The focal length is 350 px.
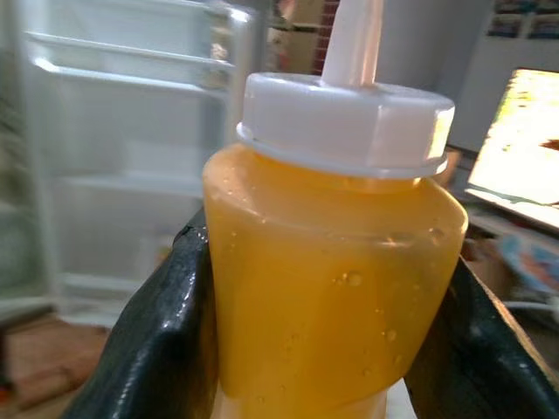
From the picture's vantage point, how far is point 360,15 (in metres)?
0.06

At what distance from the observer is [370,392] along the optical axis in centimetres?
6.4

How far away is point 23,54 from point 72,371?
0.73 m

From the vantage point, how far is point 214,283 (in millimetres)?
62

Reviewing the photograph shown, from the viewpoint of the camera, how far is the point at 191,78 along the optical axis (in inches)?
23.87

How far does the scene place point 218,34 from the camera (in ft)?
2.07

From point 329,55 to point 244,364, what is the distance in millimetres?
58

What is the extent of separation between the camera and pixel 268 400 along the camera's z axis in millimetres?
66

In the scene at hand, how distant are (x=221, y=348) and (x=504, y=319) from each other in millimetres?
50

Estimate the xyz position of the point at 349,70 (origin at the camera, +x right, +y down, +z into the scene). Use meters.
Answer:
(0.012, -0.023, 0.062)

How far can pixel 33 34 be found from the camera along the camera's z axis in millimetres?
565

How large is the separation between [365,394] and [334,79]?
0.186ft

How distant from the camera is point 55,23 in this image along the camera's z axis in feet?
1.98

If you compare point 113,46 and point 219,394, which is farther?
point 113,46

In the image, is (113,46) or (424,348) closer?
(424,348)

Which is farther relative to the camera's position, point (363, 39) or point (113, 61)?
point (113, 61)

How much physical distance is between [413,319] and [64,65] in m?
0.71

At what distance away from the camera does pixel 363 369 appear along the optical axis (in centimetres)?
6.1

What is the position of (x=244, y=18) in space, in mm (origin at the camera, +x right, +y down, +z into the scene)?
(-57, -305, 580)

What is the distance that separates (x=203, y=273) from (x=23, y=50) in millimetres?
691

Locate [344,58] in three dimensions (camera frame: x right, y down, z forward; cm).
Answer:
(1.1, -2.5, 6.1)
